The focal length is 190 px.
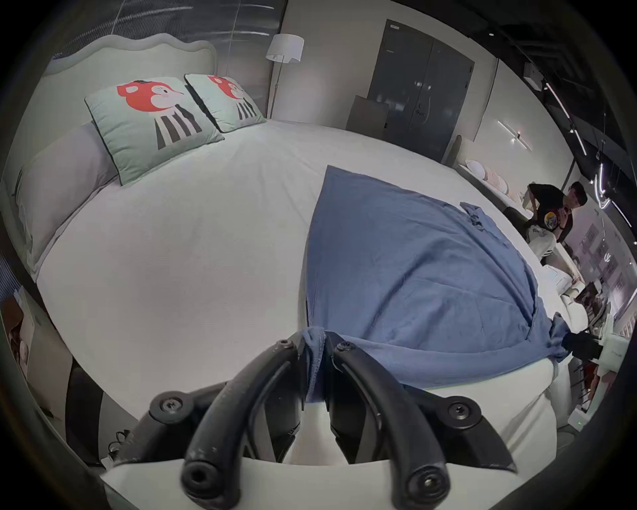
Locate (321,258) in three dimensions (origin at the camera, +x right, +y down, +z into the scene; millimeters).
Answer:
(3, 4, 221)

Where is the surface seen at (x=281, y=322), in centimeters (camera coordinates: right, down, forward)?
(-3.4, 6.1, 16.2)

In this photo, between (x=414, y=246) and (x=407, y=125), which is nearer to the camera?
(x=414, y=246)

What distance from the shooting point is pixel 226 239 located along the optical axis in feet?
0.71

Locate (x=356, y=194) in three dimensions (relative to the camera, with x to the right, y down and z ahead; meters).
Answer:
(0.073, -0.118, 0.352)

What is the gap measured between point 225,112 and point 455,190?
3.502 feet

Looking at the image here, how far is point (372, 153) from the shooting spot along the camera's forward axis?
0.69 meters

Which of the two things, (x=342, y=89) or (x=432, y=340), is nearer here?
(x=432, y=340)

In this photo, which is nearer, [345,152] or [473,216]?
[473,216]

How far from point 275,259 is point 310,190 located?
18.1 cm

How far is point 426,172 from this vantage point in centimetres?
70.1

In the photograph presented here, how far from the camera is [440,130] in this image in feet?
6.84

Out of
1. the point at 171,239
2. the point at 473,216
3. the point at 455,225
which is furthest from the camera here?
the point at 473,216

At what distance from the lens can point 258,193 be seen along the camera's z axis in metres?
0.30

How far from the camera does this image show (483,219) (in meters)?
0.42

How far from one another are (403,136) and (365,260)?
2.97 metres

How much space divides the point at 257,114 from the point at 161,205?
3.017ft

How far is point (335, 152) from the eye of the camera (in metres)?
0.57

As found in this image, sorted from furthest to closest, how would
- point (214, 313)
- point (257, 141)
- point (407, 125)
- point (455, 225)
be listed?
1. point (407, 125)
2. point (257, 141)
3. point (455, 225)
4. point (214, 313)

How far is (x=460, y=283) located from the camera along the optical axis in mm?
218

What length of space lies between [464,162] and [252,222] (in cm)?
329.2

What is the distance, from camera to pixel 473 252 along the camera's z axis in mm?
273

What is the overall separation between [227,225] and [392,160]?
2.385 feet
